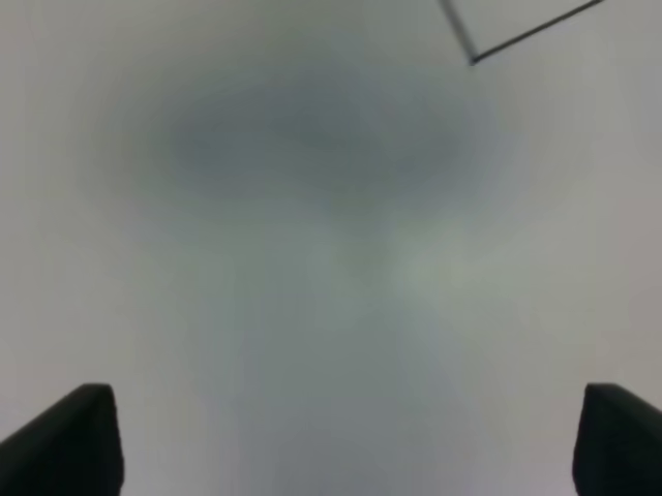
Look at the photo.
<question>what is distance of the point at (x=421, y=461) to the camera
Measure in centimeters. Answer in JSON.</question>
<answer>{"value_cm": 30.0}</answer>
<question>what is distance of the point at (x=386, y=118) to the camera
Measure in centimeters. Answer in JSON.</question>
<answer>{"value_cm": 26.1}</answer>
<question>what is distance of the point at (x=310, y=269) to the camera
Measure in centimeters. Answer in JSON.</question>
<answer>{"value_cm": 27.8}</answer>
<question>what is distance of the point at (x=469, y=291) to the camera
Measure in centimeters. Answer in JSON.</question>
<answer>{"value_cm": 27.9}</answer>
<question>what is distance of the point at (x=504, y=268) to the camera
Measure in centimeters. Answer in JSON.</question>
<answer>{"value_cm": 27.6}</answer>
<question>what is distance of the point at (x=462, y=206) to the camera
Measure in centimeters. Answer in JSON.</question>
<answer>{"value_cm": 26.9}</answer>
